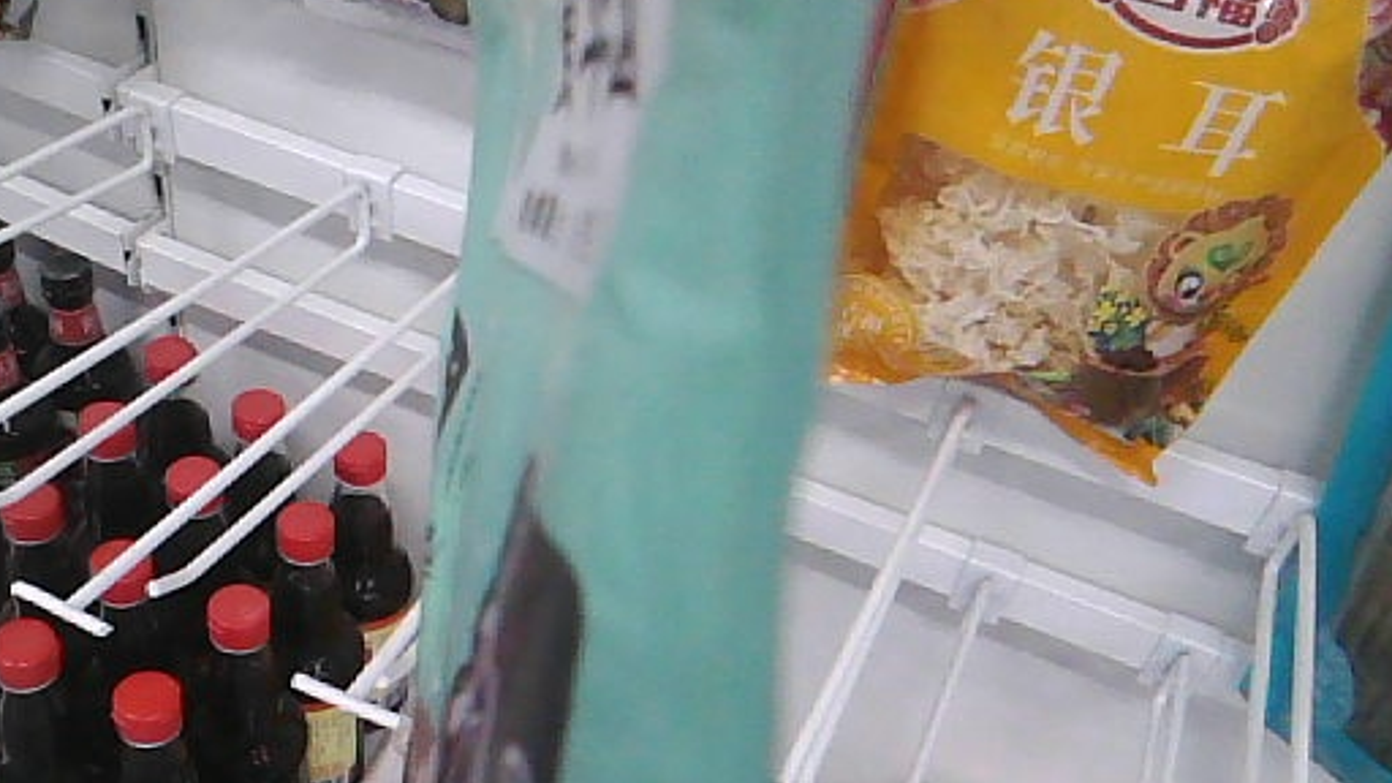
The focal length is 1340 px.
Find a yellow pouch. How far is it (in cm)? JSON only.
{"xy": [1135, 112], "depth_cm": 45.5}
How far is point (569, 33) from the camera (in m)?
0.085
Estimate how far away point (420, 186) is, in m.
0.680
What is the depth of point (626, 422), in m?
0.070
